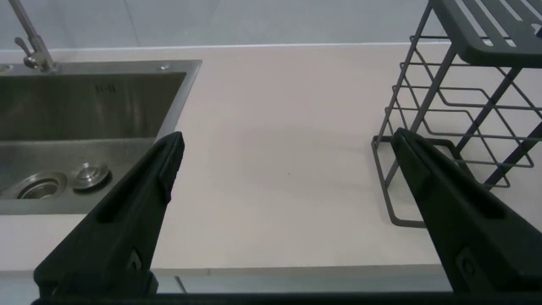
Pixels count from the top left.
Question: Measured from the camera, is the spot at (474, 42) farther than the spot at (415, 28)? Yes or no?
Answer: No.

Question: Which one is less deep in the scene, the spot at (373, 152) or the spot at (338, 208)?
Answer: The spot at (338, 208).

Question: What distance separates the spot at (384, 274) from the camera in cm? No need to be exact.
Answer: Roughly 29 centimeters.

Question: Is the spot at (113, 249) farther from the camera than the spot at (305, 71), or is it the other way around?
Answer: The spot at (305, 71).

